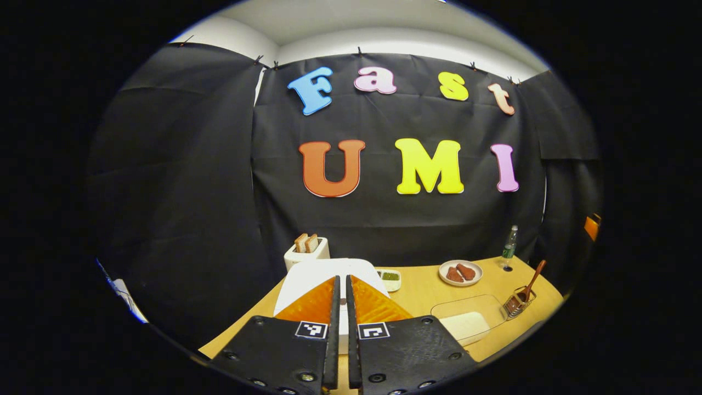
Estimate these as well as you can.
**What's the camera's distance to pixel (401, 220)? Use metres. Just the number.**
0.795

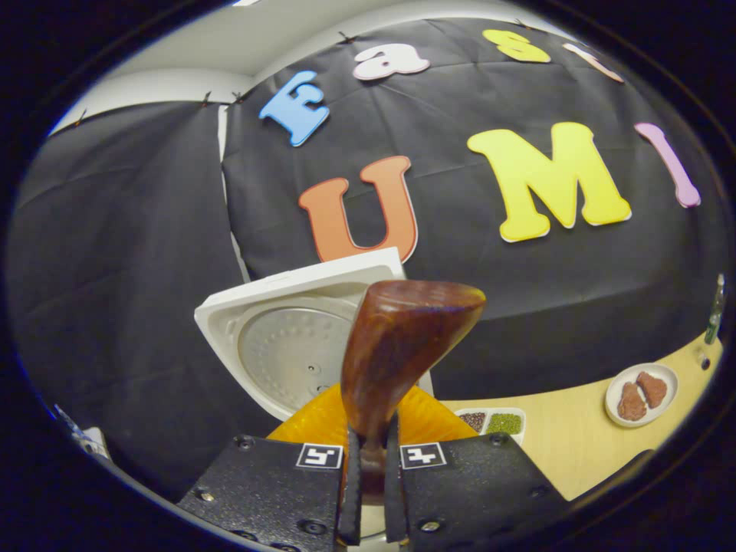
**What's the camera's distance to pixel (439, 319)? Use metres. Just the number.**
0.065

